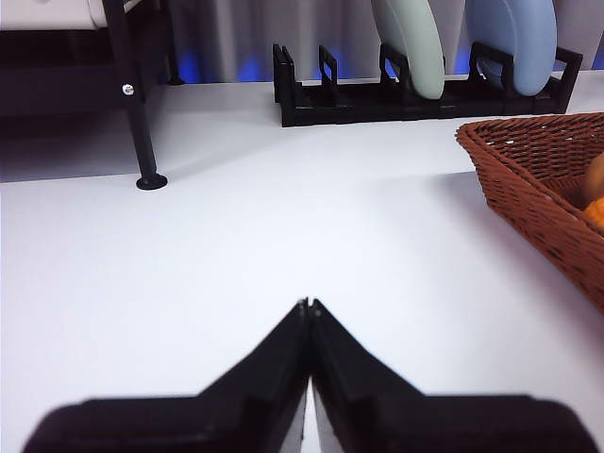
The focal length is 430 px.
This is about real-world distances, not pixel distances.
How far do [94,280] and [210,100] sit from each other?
40.9 cm

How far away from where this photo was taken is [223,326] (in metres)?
0.270

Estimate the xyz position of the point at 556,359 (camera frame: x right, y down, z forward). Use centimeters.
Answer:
(14.4, 7.7, 25.2)

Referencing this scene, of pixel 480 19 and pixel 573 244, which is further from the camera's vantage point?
pixel 480 19

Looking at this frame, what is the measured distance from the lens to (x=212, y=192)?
411 millimetres

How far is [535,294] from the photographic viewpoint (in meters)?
0.296

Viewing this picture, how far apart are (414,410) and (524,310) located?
0.869 ft

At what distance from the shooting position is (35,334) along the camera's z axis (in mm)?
262

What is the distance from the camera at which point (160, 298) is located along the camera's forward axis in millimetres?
289

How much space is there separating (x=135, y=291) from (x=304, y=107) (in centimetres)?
34.8

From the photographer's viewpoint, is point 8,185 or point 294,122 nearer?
point 8,185

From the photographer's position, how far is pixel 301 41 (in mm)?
721

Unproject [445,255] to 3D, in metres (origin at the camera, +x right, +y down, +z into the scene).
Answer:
(0.106, 0.022, 0.333)

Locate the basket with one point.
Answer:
(543,180)

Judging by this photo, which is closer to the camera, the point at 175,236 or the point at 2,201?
the point at 175,236

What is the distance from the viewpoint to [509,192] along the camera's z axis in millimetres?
331

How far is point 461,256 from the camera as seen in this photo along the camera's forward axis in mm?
332

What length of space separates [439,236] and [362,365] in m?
0.283
